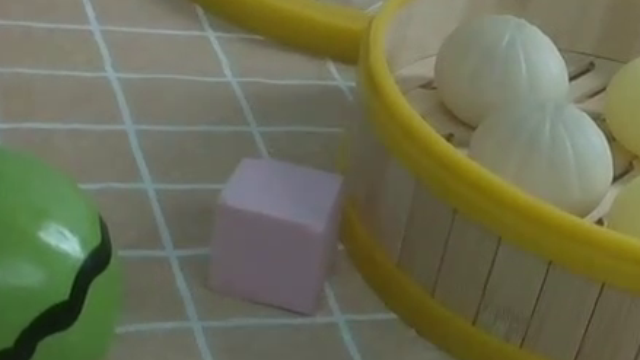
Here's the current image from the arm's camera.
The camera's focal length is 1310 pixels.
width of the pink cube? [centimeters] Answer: 3.9
